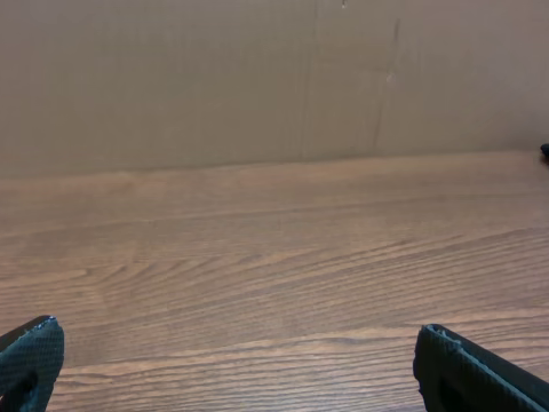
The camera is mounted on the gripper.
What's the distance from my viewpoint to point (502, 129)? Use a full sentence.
Relative to the camera, point (502, 129) sits at a depth of 76 centimeters.
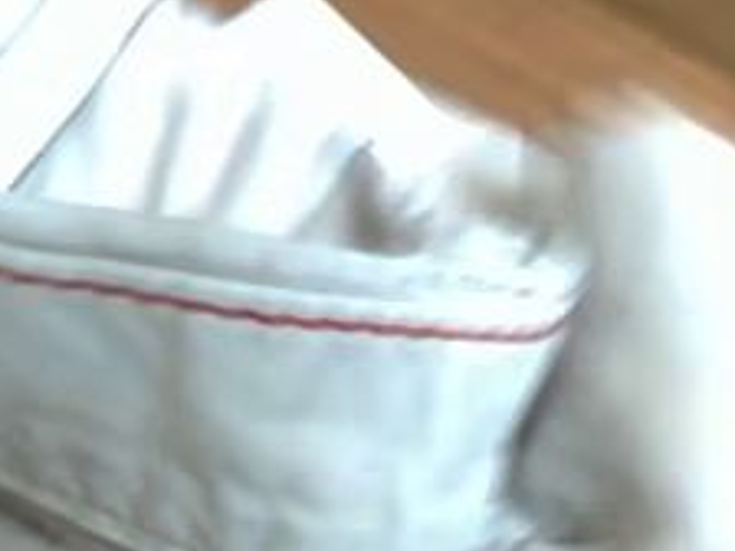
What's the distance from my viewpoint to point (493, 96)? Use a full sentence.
Relative to the camera, point (493, 96) sits at a depth of 20 centimeters.
